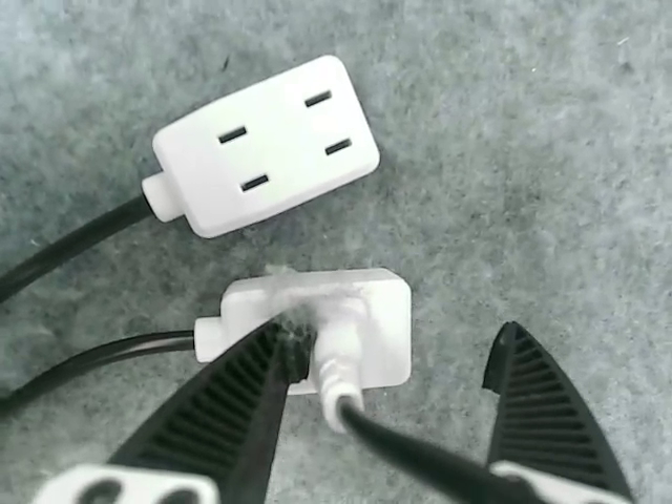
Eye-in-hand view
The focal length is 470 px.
<question>Camera-to-spot at <71, 328> range?</question>
<answer>122 mm.</answer>
<question>Given the spot at <211, 261> and the spot at <400, 411>, return the one farther from the camera.</question>
<answer>The spot at <400, 411> lies farther out.</answer>
<question>the spot at <177, 244> or the spot at <317, 482> nearer to camera</question>
<answer>That's the spot at <177, 244>.</answer>
<question>Estimate how far from the lens the spot at <154, 322> is.</question>
<answer>The depth is 125 mm.</answer>
<question>How far is the spot at <104, 96> from me, looking through this camera?</question>
<answer>Close to 113 mm.</answer>
